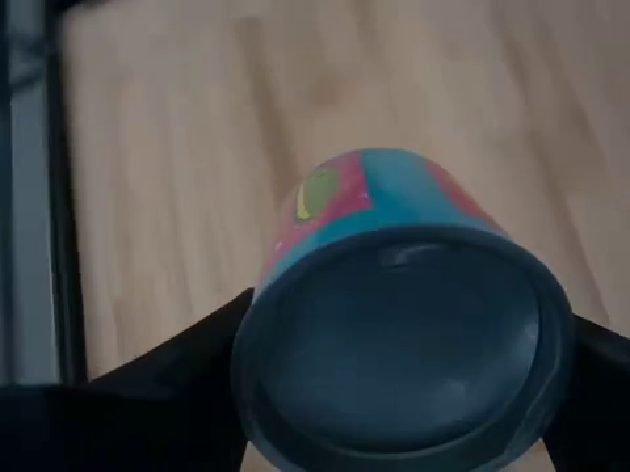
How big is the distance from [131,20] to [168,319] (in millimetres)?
395

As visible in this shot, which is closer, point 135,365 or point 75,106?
point 135,365

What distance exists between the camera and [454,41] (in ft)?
1.493

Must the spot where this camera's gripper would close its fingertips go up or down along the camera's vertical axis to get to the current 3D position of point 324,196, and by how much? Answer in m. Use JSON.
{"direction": "up", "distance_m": 0.029}

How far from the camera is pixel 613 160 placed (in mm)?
383

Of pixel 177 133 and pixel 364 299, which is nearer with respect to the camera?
pixel 364 299

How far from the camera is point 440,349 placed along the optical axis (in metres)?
0.087

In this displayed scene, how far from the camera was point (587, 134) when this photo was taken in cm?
39.5

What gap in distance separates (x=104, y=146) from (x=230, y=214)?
0.637 ft

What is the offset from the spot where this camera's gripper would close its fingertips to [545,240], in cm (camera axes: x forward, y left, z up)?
(27.6, -19.8, 1.6)

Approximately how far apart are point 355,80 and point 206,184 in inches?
7.99

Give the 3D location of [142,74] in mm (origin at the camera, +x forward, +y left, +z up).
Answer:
(553, 213, 202)

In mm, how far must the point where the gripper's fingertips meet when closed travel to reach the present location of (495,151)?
363

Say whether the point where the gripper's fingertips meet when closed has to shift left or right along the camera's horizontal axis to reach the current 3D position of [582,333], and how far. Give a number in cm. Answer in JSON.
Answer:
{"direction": "right", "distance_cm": 3.1}

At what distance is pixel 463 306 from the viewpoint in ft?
0.274

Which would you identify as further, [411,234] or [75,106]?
[75,106]

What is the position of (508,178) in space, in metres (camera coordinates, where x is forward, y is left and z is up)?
(0.406, -0.193, 0.057)

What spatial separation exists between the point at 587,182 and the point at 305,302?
1.331ft

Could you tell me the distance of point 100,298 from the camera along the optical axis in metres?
0.493

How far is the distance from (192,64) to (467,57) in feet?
1.074

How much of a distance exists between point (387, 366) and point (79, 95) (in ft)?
2.001

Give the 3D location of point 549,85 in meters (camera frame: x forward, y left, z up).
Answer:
(0.416, -0.242, 0.156)

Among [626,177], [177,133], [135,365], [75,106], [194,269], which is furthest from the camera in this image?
[75,106]

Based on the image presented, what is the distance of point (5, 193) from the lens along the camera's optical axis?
1.800 feet

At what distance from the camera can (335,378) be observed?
0.090 m

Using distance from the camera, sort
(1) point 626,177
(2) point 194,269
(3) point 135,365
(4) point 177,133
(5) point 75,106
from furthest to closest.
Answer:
(5) point 75,106 > (4) point 177,133 > (2) point 194,269 > (1) point 626,177 > (3) point 135,365

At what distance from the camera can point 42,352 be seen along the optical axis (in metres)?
0.481
